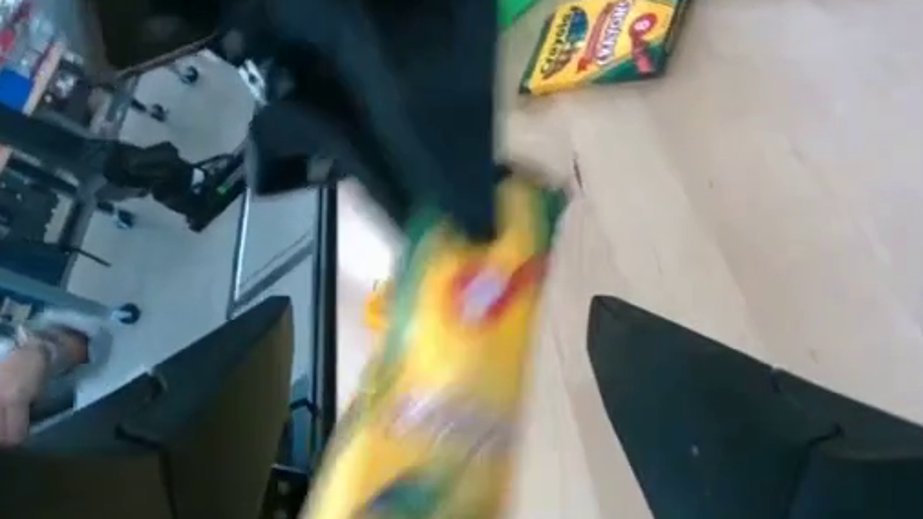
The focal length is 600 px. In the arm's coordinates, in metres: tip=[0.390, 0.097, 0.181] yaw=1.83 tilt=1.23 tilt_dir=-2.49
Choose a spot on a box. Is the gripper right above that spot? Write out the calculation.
Box: pixel (432, 390)
Going straight down, the gripper lands at: (816, 514)
Error right in the image ~ -0.018 m
Error up in the image ~ -0.004 m
Image right, in the arm's axes = (cos(yaw), sin(yaw)) = (cos(1.83), sin(1.83)) = (-0.256, 0.967)
Image up, in the arm's axes = (-sin(yaw), cos(yaw)) = (-0.967, -0.256)
Move = error right * image right + error up * image up = -0.018 * (-0.256, 0.967) + (-0.004) * (-0.967, -0.256) = (0.008, -0.016) m
Target = tip + move = (0.390, 0.097) + (0.008, -0.016) = (0.398, 0.081) m
Distance to move = sqrt(0.008**2 + (-0.016)**2) = 0.018 m
Lined up (within 0.02 m)? 0.018 < 0.02, so yes
